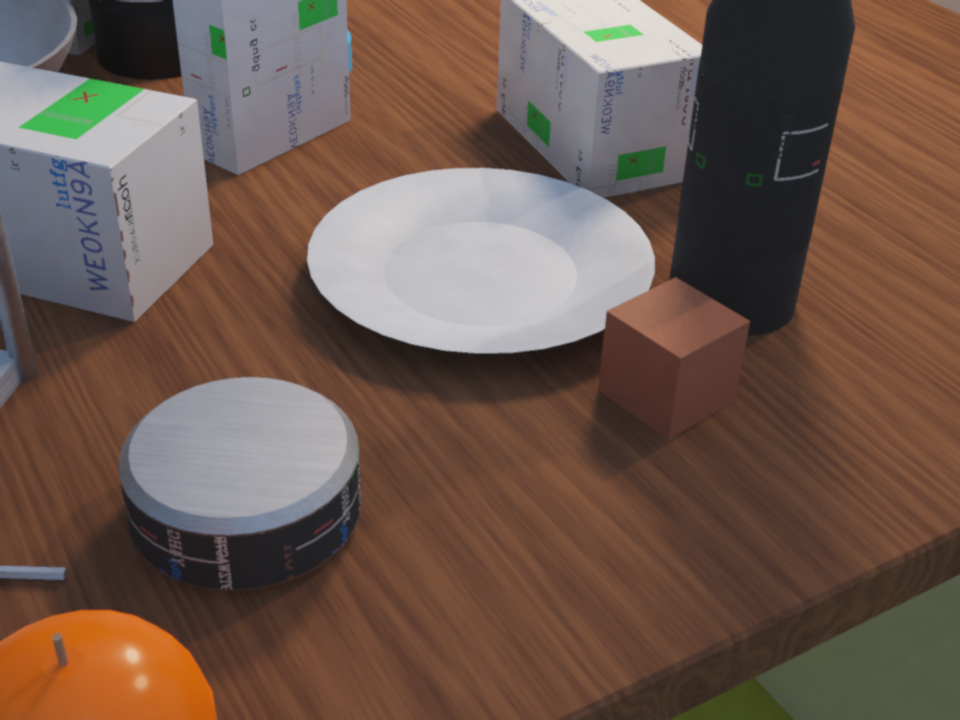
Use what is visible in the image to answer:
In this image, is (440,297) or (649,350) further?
(440,297)

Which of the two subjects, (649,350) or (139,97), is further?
(139,97)

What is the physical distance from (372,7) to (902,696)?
30.65 inches

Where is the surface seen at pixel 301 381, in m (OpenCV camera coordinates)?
(-0.076, 0.009, 0.543)

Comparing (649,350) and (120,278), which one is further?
(120,278)

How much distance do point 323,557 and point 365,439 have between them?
74mm

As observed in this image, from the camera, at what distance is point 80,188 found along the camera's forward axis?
1.768 ft

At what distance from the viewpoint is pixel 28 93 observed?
1.904ft

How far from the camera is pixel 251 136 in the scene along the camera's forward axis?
2.235 ft

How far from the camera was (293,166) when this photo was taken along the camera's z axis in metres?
0.696

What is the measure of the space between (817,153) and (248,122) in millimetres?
302

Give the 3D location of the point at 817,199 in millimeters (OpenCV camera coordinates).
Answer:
(146, -70, 554)

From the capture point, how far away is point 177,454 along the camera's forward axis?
1.478 ft

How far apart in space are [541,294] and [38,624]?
0.304 metres

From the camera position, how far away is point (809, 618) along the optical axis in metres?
0.455

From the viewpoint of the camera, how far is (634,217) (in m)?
0.662

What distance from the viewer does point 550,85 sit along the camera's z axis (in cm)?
68.3
